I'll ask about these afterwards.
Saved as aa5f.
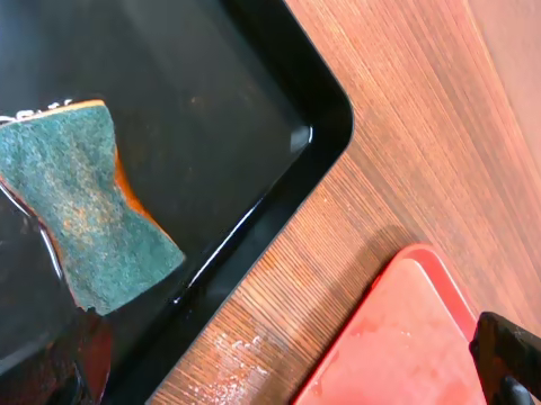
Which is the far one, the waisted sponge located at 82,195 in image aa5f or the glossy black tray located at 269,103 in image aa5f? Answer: the glossy black tray
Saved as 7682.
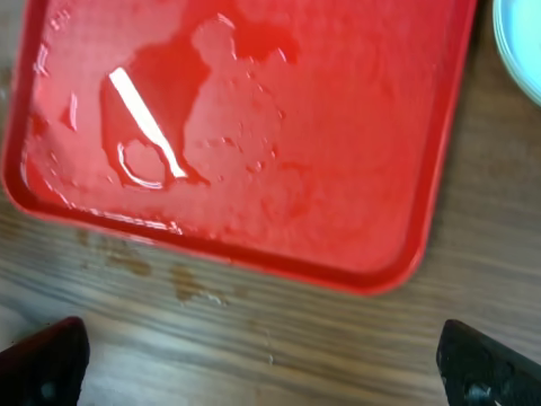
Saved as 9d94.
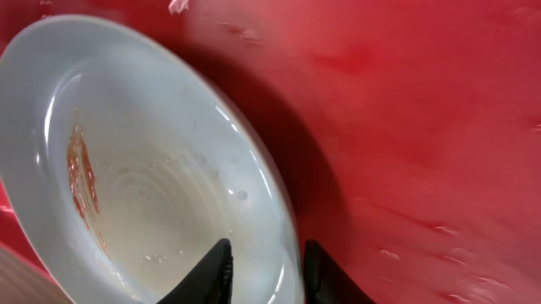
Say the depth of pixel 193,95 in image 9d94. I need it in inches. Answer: 4.1 inches
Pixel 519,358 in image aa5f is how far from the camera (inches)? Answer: 2.8 inches
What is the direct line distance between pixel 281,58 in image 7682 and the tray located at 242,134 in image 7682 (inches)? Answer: 2.9 inches
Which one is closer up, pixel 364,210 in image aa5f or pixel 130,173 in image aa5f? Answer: pixel 130,173 in image aa5f
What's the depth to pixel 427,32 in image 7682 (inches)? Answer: 11.7 inches
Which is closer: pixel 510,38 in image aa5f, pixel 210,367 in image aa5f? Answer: pixel 210,367 in image aa5f
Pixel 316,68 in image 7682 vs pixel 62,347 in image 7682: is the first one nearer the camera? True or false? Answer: false
